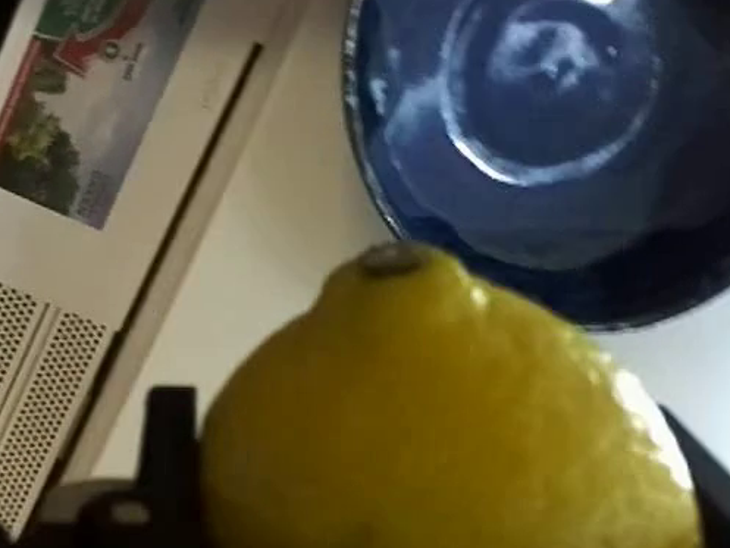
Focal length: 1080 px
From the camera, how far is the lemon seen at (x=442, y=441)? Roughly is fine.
12 cm.
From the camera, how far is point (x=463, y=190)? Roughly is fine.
47 cm.
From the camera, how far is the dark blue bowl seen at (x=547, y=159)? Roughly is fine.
47 cm.
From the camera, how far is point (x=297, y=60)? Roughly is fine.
57 cm.
